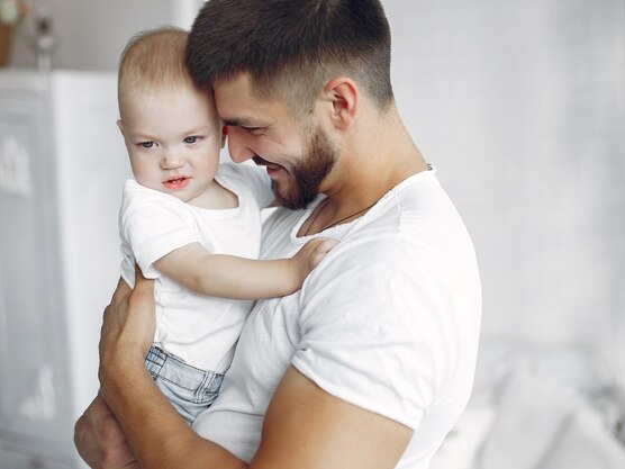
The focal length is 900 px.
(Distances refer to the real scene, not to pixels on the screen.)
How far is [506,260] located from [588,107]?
1.99 ft

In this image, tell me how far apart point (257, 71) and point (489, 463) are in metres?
1.86

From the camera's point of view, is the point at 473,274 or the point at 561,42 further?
the point at 561,42

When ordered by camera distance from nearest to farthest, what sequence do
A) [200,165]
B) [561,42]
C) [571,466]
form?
[200,165]
[571,466]
[561,42]

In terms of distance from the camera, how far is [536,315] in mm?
3225

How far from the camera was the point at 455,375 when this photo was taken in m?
1.14

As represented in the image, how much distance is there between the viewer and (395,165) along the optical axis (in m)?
1.30

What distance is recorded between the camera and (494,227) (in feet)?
10.6

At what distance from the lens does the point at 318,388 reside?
3.40ft

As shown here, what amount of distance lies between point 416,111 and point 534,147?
0.45 m

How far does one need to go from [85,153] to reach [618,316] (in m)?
1.97

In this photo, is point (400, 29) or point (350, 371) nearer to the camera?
point (350, 371)

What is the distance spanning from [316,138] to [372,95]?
0.10 meters

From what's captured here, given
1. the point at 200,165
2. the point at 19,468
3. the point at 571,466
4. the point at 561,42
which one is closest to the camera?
the point at 200,165

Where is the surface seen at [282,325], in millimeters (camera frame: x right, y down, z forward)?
(-40, 122, 1199)

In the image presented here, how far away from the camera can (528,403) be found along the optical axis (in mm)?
2780

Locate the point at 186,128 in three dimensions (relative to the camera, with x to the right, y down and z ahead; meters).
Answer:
(-0.19, -0.16, 1.34)

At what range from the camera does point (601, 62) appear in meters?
2.99

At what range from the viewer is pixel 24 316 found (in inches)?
137

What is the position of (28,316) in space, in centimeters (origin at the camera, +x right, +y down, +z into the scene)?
(-109, 32, 345)

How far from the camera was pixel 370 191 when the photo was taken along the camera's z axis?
131 cm

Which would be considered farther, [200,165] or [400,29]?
[400,29]

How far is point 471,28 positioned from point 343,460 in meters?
2.42
